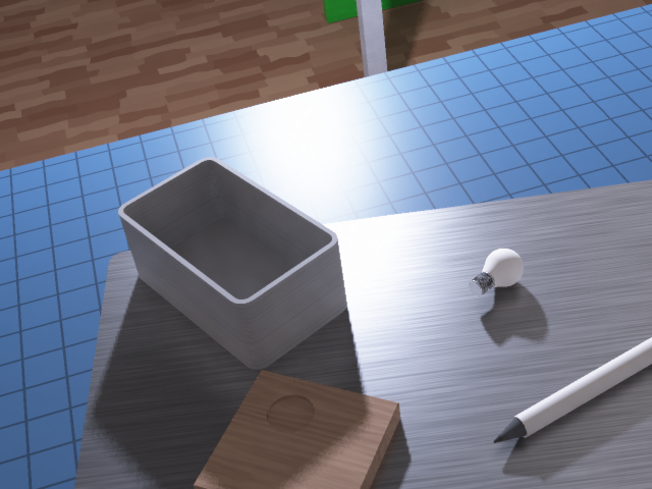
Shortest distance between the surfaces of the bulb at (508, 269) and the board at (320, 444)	12 cm
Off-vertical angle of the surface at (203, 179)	0°
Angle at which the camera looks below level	40°
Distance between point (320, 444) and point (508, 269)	20 cm
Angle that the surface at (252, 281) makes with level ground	0°
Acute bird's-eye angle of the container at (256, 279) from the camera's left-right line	48°
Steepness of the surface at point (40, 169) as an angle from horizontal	0°
